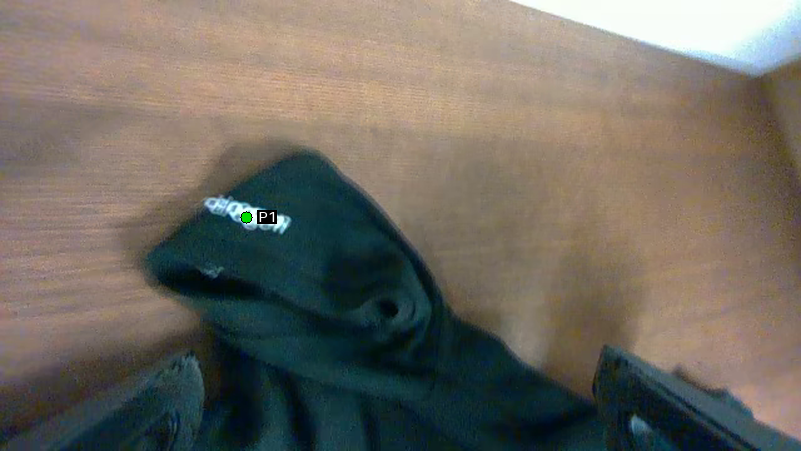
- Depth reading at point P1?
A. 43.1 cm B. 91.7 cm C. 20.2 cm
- C
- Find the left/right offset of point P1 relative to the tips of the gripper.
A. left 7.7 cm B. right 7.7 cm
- A
